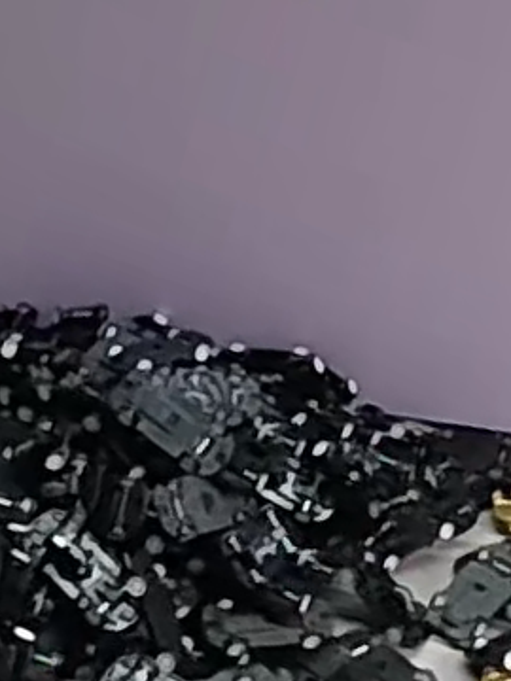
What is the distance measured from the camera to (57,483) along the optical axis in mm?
562

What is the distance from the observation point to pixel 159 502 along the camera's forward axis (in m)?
0.563

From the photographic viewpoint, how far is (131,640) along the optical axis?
54.4cm

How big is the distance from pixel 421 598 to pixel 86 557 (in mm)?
186

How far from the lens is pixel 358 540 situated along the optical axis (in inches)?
24.40

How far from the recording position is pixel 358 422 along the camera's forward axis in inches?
26.59

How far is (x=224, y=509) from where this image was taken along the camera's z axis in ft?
1.920

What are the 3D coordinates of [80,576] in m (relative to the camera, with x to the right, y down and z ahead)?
(-0.080, 0.108, 0.539)

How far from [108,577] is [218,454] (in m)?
0.086

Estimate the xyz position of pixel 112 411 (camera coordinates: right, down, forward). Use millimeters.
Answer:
(-71, 36, 590)

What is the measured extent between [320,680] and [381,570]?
0.069m

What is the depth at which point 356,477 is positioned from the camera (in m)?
0.627

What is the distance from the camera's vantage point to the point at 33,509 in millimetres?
555

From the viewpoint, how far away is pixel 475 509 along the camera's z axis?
0.669 metres

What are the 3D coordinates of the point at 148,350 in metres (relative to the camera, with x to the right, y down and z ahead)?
(-0.057, 0.006, 0.642)

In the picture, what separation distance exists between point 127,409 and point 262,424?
7.7cm

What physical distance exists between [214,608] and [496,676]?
5.66 inches
